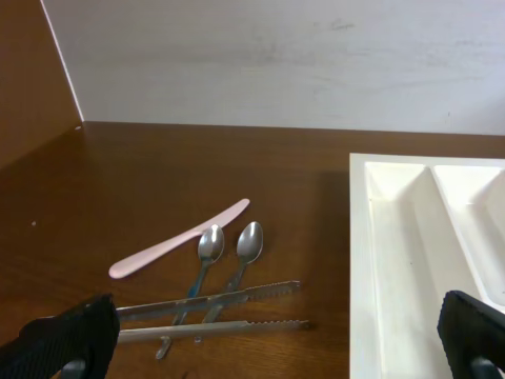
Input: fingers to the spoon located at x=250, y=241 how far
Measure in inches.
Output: 10.2 inches.
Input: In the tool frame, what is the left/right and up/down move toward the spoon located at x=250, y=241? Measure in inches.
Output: Left by 1.2 inches / down by 5.1 inches.
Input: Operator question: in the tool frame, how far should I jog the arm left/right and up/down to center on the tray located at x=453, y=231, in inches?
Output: Right by 6.1 inches / down by 3.7 inches.
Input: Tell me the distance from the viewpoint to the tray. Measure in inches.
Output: 12.0 inches.
